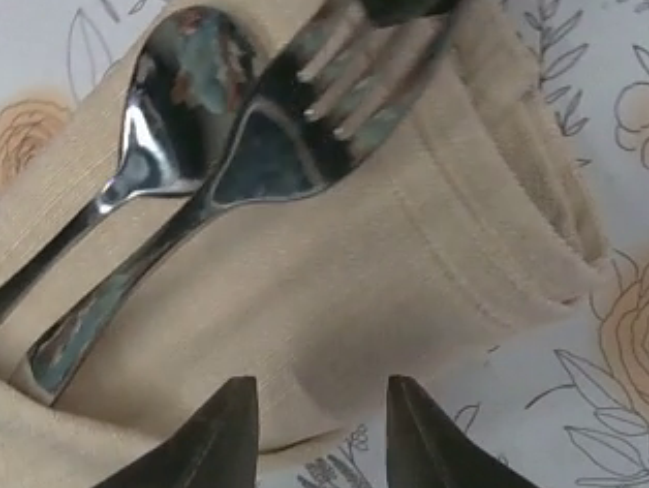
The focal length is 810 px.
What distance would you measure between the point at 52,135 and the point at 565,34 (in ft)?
0.437

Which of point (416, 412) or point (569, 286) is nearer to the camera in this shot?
point (416, 412)

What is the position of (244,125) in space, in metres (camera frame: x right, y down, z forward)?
(-0.013, -0.020, 0.137)

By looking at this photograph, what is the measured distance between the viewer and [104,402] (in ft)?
0.642

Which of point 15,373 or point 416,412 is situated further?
point 15,373

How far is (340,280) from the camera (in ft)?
0.519

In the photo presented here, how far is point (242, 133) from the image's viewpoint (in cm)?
13.8

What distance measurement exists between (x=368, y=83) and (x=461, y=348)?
0.056 meters

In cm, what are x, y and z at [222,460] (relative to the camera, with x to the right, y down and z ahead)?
(-1.3, 2.8, 10.4)

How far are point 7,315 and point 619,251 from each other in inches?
6.16

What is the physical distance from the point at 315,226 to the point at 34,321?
0.095 meters

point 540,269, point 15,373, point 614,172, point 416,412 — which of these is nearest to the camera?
point 416,412

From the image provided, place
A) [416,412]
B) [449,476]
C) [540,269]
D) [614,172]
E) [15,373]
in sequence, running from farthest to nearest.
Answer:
[15,373] > [614,172] > [540,269] > [416,412] > [449,476]

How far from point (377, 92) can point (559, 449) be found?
0.094 m

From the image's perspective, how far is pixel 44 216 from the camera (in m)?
0.208

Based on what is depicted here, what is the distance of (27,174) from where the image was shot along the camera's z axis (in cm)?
20.9

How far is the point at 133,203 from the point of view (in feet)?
0.632

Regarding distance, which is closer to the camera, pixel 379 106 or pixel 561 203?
pixel 379 106

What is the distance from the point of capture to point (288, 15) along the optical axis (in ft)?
0.540

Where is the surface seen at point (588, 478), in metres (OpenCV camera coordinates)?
(0.058, 0.052, 0.175)

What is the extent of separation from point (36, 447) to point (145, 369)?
0.041 m

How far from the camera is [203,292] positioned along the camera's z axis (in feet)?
0.575

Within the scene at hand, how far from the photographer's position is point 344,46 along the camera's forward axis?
13.0cm
